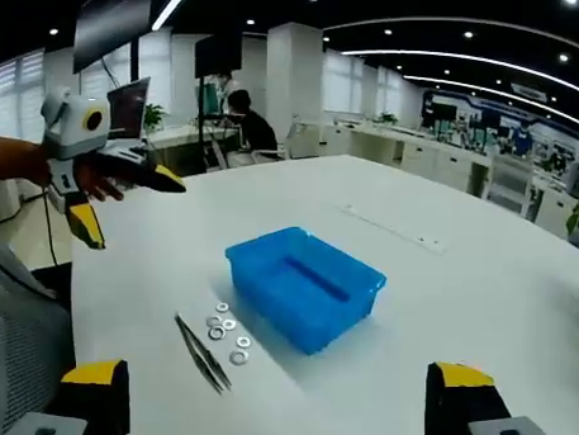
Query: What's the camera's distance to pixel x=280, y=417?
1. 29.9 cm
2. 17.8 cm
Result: 2
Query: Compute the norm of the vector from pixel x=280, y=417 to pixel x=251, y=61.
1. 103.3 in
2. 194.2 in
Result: 2
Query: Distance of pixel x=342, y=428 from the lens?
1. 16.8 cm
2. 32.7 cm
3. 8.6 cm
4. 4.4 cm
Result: 1
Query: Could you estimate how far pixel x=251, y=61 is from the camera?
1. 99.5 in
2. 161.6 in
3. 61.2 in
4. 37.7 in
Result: 2
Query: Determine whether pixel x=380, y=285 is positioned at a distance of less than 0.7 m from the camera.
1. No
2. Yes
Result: 2
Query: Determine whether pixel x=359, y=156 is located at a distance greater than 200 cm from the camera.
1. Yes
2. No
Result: 1
